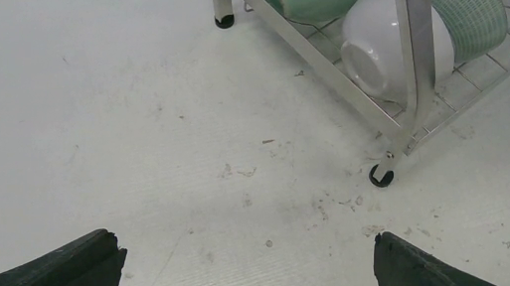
For someone facing the lens head-on, which arm, left or right, would have to reach across their body to touch the white bowl @ (371, 50)?
right
In an upside-down mirrored copy of this picture, flipped only top to bottom, which half holds the part of the white bowl @ (371, 50): left or right?
right
